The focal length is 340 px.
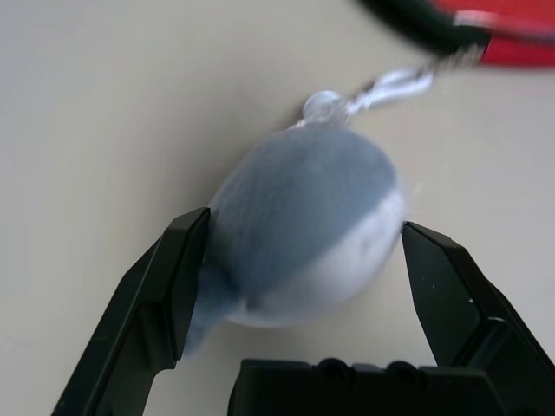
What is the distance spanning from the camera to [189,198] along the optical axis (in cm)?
17.7

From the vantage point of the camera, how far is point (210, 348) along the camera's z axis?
191 millimetres

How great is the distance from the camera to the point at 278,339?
0.610 ft

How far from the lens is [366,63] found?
0.169m

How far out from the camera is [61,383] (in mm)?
190

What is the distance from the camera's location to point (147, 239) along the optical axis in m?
0.182

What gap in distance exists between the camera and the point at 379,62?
6.65 inches

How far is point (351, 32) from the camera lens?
6.67 inches

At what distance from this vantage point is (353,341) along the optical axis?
0.182 metres
